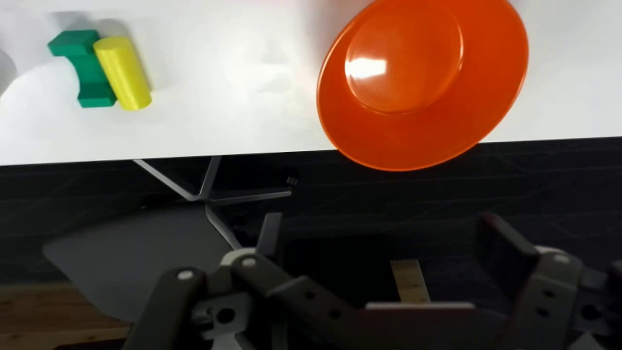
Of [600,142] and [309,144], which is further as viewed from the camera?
[600,142]

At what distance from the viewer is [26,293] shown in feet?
6.48

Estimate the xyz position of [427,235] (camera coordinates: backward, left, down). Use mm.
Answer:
(-1872, -599, 304)

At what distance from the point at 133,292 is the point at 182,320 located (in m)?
1.17

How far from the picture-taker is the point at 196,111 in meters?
0.39

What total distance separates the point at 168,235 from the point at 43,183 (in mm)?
899

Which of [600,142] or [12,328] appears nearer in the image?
[600,142]

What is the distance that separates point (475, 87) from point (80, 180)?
1.59 m

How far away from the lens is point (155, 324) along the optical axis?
0.285 ft

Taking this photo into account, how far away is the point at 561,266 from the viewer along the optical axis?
0.11 m

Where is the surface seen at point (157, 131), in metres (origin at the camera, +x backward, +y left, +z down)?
(-0.406, 0.178, -0.053)

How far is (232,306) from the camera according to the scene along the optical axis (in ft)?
0.36

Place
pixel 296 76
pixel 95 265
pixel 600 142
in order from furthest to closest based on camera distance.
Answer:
pixel 600 142
pixel 95 265
pixel 296 76

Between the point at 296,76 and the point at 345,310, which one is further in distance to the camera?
the point at 296,76

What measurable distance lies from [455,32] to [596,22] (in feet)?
0.45

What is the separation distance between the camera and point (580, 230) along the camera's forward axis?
189.7 centimetres

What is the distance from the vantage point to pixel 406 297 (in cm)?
197.5

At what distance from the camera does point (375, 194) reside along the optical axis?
163.4cm

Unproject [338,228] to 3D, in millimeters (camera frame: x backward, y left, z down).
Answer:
(-1797, -127, 257)

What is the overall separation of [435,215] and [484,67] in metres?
1.52

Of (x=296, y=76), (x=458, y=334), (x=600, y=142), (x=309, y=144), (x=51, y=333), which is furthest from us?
(x=51, y=333)

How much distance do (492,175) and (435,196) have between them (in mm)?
255

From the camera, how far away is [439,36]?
34.1 cm
